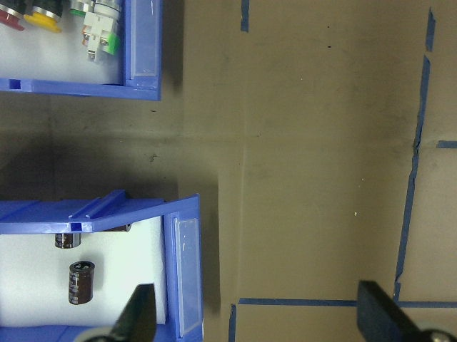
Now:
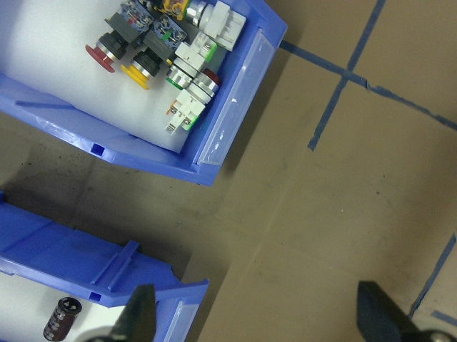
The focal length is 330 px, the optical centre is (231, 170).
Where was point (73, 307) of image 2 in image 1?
[86, 267]
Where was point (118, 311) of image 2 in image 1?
[131, 258]
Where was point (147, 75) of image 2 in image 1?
[52, 15]
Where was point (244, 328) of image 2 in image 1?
[258, 232]
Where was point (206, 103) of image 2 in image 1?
[116, 19]
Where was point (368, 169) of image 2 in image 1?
[309, 26]
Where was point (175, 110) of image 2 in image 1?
[87, 35]
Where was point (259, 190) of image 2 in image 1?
[213, 92]
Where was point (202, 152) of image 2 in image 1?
[131, 66]
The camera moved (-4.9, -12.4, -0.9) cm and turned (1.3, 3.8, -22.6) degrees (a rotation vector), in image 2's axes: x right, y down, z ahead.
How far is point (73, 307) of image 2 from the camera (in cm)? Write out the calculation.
Same point in image 1: (86, 267)
Lens distortion: small
Corrected for the turn = (86, 267) rotated by (-1.3, -3.8, 22.6) degrees = (30, 208)
Disparity in y = 208 - 307 = -99 px
Pixels from centre = 208 - 170 = 38 px
Depth = (focal length · move down - pixels from centre · move ahead) / disparity = (330 · (-12.4) - 38 · (-0.9)) / (-99) = (-4092 - (-34.2)) / (-99) = -4057.8 / (-99) = 41.0 cm
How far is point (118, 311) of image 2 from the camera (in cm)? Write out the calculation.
Same point in image 1: (131, 258)
Lens distortion: small
Corrected for the turn = (131, 258) rotated by (-1.3, -3.8, 22.6) degrees = (78, 217)
Disparity in y = 217 - 311 = -94 px
Pixels from centre = 217 - 170 = 47 px
Depth = (focal length · move down - pixels from centre · move ahead) / disparity = (330 · (-12.4) - 47 · (-0.9)) / (-94) = (-4092 - (-42.3)) / (-94) = -4049.7 / (-94) = 43.1 cm
